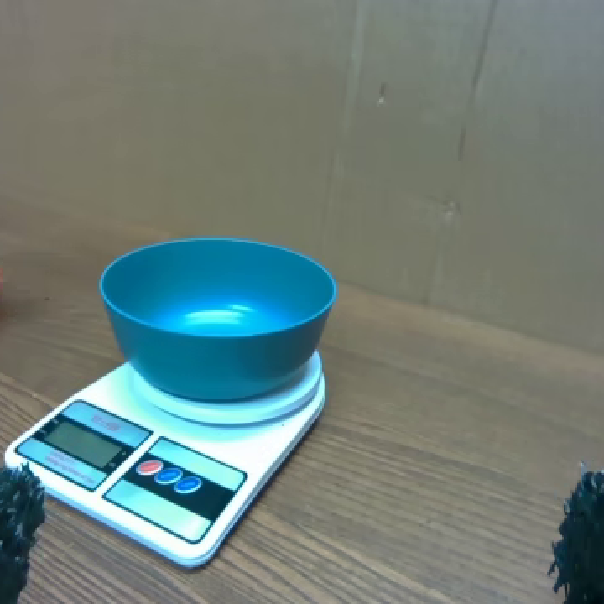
> Suppose the gripper slides to the right. Is it moving away from the white scale seen at (x=161, y=462)?
Yes
> Tell me: which way should the gripper move sideways to avoid the blue bowl seen at (x=217, y=302), left or right?
Right
> Toward the white scale seen at (x=161, y=462) in the image: is the blue bowl seen at (x=217, y=302) moved up or down?
Down
> Would a 60 centimetres advance of the gripper leave its fingertips short of the spot where they're even with the blue bowl seen at (x=217, y=302)?
No
> moving the gripper 11 centimetres forward: do the fingertips end up short of the white scale seen at (x=161, y=462)?
Yes
